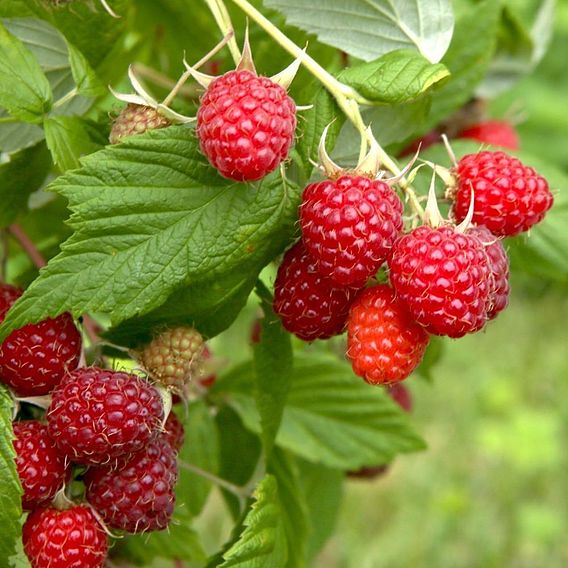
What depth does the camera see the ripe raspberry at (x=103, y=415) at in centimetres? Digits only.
26.6
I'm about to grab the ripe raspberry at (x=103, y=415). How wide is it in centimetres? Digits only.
2.1
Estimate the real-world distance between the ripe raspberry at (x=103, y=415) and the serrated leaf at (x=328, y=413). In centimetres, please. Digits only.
13.7
